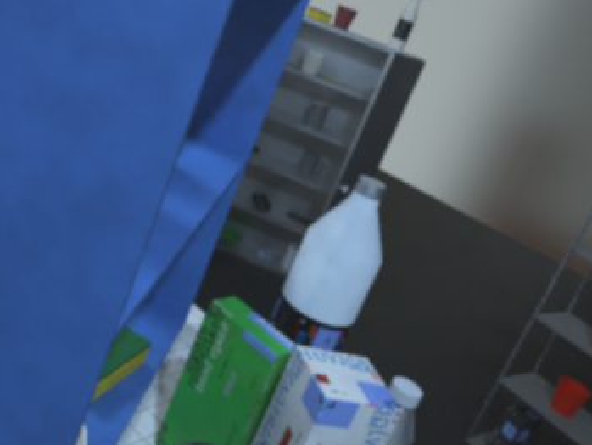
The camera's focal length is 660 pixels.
Compute the depth of the box near (226, 381) in camera coordinates. Use millimetres.
635 millimetres
How far away does the point at (29, 145) sit from the point where this was shot (millimetres)?
344 millimetres
Estimate depth: the point at (367, 333). Use millimetres.
2637 millimetres
how far the box near (226, 381) from the point at (201, 46)
Use millimetres.
393 millimetres
Judging from the image, how far is the point at (29, 145) from the point at (311, 208) (millimetres)?
2569 millimetres
From where the camera stands, is the point at (311, 208) or the point at (173, 360) closer?
The point at (173, 360)
Does the point at (14, 124) lie beyond 790 millimetres of the camera? Yes or no?
No
